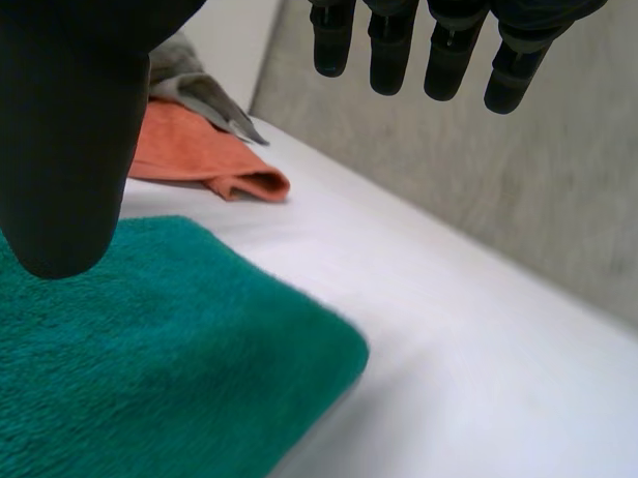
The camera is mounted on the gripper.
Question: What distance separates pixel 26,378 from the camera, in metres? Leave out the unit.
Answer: 0.163

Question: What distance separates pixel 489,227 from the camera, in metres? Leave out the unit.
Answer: 0.672

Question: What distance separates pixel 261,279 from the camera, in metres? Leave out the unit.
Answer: 0.276

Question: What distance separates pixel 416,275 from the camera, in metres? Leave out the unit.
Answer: 0.465

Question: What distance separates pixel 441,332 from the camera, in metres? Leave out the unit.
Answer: 0.372

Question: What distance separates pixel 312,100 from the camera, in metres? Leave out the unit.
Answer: 0.859

